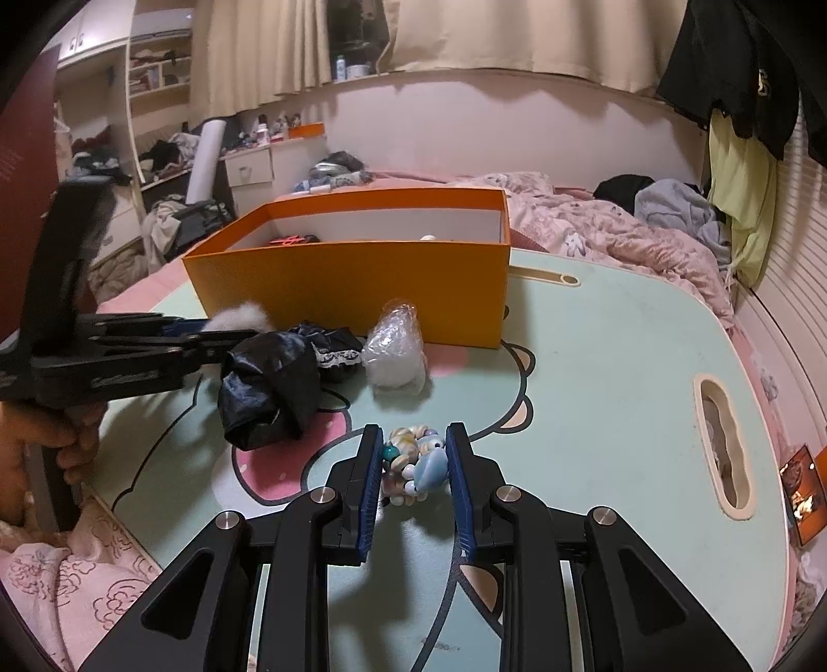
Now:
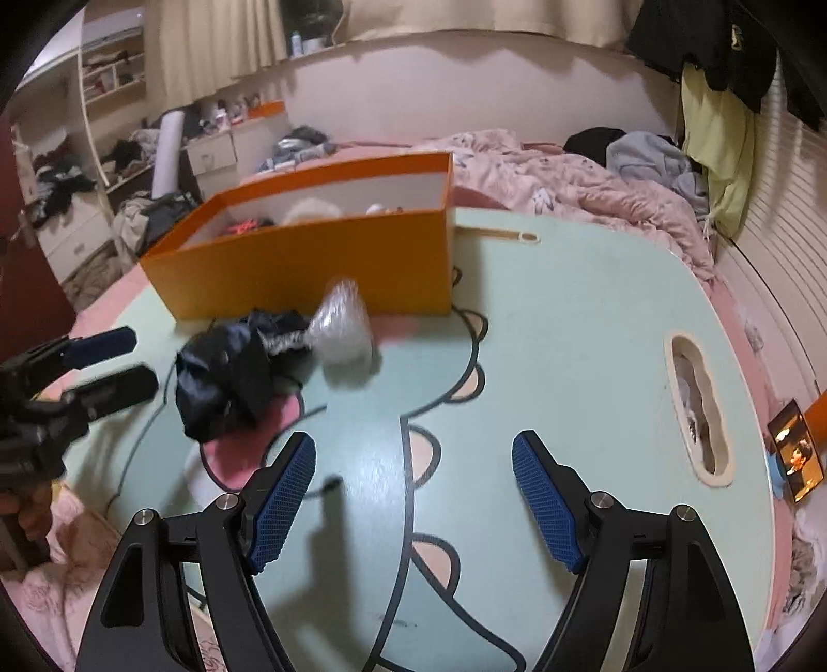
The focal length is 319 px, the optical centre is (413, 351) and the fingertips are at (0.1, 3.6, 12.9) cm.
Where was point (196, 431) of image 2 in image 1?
[236, 437]
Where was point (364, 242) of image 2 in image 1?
[421, 267]
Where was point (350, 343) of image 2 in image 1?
[406, 365]
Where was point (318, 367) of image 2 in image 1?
[367, 387]
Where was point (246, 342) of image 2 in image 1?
[300, 352]
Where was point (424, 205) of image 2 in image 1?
[480, 239]
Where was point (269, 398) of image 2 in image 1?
[315, 412]
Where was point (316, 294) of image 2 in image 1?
[369, 315]
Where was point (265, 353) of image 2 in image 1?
[317, 366]
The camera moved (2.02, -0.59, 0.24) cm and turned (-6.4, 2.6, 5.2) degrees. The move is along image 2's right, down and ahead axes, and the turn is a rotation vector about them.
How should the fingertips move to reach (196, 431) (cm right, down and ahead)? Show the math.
Same point in image 1: (236, 437)
Lens distortion: too large to triangulate
Depth ≈ 11.6 cm
Right of the camera ≈ -9.8 cm
Down from the camera ≈ 3.6 cm
From the fingertips = (right, down, depth) - fingertips = (-9.8, 3.6, 11.6) - (0.1, 3.6, 12.9) = (-9.9, 0.0, -1.3) cm
Between the fingers? no
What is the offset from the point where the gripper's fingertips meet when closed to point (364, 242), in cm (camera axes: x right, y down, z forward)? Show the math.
Same point in image 1: (421, 267)
Lens distortion: too large to triangulate
Depth ≈ 15.2 cm
Right of the camera ≈ -2.5 cm
Down from the camera ≈ -5.5 cm
From the fingertips = (right, down, depth) - fingertips = (-2.5, -5.5, 15.2) - (0.1, 3.6, 12.9) = (-2.6, -9.1, 2.3) cm
Between the fingers? no
